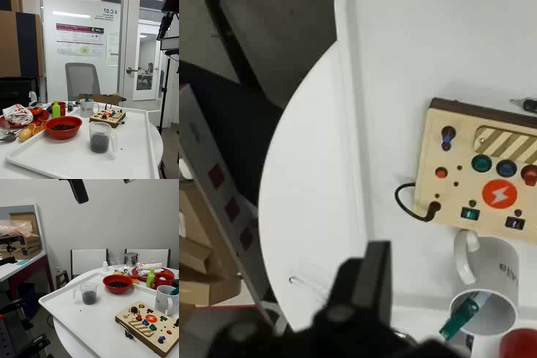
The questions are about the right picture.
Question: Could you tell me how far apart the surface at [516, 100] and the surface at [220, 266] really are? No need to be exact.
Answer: About 69 centimeters.

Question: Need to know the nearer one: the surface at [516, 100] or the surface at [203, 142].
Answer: That's the surface at [516, 100].

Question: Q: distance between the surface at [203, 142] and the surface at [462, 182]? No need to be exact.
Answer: Looks like 63 centimeters.

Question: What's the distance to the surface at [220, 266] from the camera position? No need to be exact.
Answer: About 106 centimeters from the camera.

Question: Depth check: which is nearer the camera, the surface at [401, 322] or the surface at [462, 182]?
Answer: It looks like the surface at [462, 182] is nearer.

